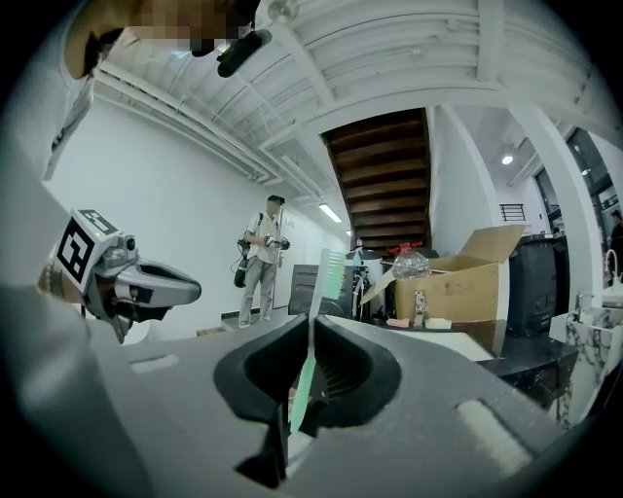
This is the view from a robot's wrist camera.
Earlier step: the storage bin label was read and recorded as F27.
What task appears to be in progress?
Handling a toothbrush with a gripper.
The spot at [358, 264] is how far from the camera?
129 centimeters
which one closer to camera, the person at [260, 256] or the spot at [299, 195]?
the person at [260, 256]
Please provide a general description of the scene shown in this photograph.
The photograph shows an indoor space with white walls, exposed white ceiling beams and a dark wooden staircase seen from below. A gripper is in the foreground, while an open cardboard box rests on a dark surface to the right. A person in light clothing stands in the background near the wall.
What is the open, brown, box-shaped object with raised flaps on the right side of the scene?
It is a cardboard box.
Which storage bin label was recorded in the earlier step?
F27.
